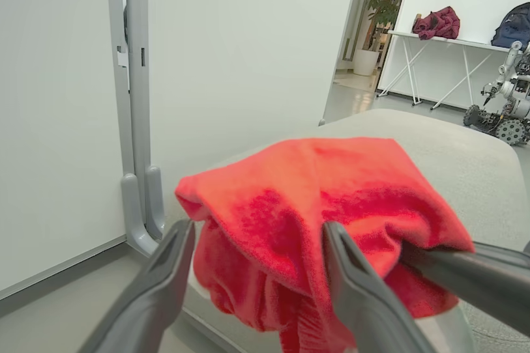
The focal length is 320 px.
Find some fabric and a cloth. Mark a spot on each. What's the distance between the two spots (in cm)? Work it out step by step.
Fabric: at (515, 28), depth ≈ 303.4 cm
Cloth: at (440, 23), depth ≈ 326.5 cm
Difference in the image plane ≈ 66.6 cm
Depth difference = 326.5 - 303.4 = 23.1 cm
Total distance = sqrt(difference in the image plane^2 + depth difference^2) = sqrt(66.6^2 + 23.1^2) = 70.5 cm
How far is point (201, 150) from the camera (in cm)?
89.6
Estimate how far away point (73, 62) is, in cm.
54.3
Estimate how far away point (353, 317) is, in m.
0.081
